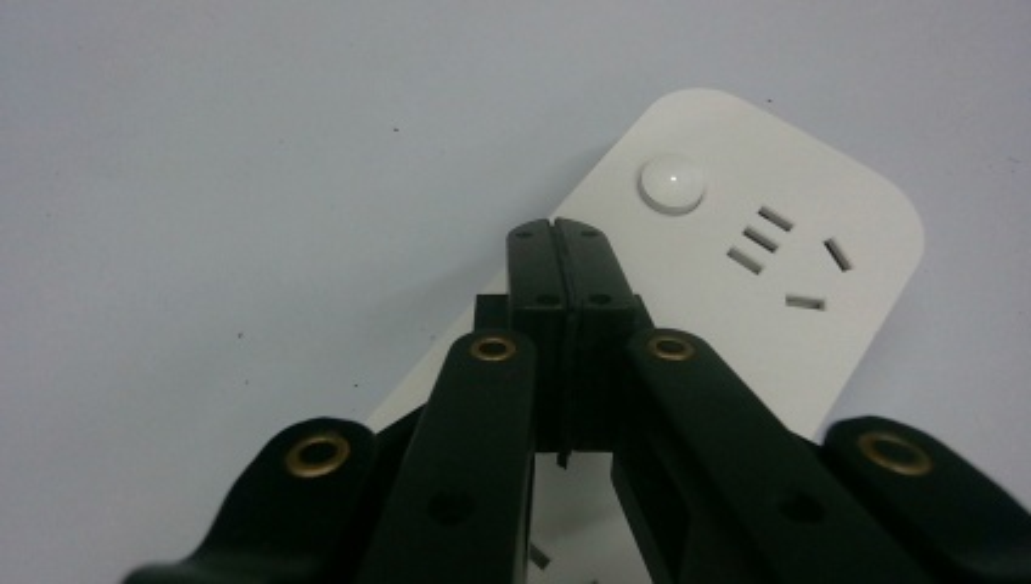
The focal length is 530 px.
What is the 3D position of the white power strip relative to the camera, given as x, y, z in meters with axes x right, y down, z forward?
(0.045, 0.000, 0.110)
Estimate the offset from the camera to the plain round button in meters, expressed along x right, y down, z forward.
(0.036, -0.025, 0.120)
